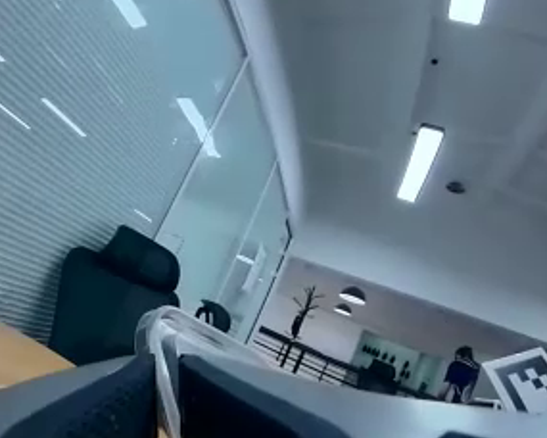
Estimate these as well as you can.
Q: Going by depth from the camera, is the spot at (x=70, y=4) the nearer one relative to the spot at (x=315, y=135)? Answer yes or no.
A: Yes.
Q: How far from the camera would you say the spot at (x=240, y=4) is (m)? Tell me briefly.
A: 1.41 metres from the camera.
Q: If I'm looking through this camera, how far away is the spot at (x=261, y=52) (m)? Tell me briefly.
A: Roughly 1.80 metres.
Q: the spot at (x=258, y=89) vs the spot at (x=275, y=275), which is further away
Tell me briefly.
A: I'd go with the spot at (x=275, y=275).
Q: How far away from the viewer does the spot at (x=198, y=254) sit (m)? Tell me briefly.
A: Maybe 1.74 metres.
